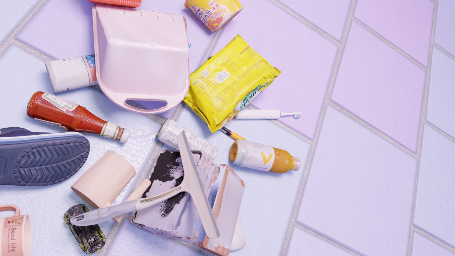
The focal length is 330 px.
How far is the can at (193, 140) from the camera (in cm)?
78.0
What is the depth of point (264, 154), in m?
0.811
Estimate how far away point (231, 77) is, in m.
0.790
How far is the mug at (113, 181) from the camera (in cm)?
66.9
